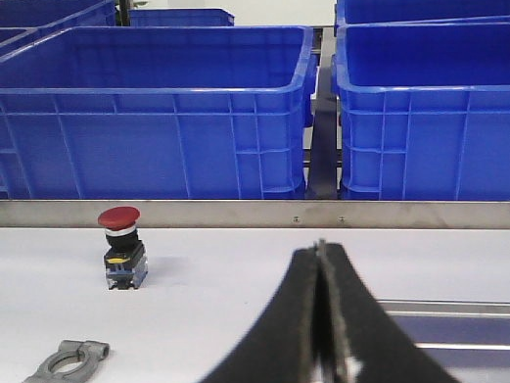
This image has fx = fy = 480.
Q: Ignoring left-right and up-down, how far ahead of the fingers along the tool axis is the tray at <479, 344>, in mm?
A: 217 mm
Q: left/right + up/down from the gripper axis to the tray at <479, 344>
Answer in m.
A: 0.132 m right and 0.214 m down
